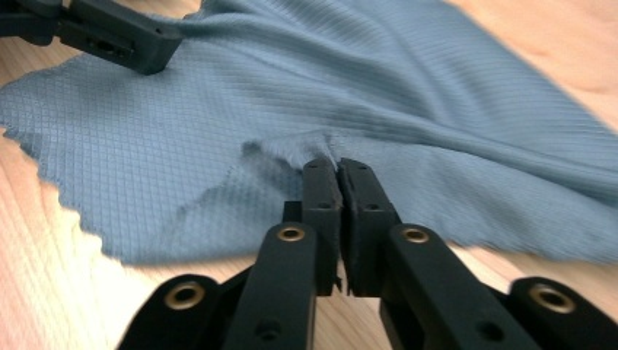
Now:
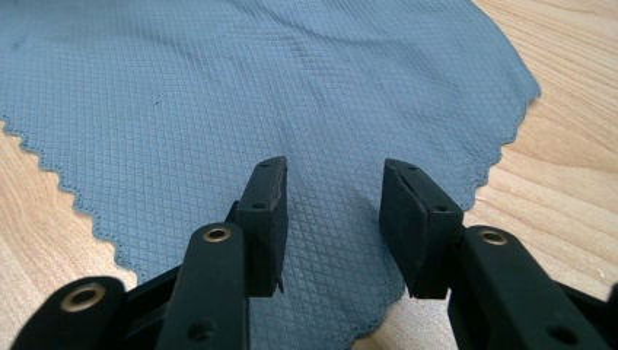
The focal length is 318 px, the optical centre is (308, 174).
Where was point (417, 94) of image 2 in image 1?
hidden
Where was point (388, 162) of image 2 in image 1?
on the gripper
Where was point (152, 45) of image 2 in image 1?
[199, 184]
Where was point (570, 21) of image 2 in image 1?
out of view
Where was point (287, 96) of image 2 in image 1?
hidden
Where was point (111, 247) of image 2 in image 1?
moved
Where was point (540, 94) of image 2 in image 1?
out of view
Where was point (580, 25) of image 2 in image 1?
out of view
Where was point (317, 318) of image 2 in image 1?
out of view
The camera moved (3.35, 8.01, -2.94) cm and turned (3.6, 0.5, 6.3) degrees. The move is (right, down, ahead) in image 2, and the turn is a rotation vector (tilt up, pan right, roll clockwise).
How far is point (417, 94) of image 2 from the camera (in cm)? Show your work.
Match in image 1: hidden, so can't triangulate
Estimated depth ≈ 14.1 cm
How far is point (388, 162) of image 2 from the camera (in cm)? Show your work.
Match in image 1: it moves with the camera, so can't triangulate
Estimated depth ≈ 9.2 cm
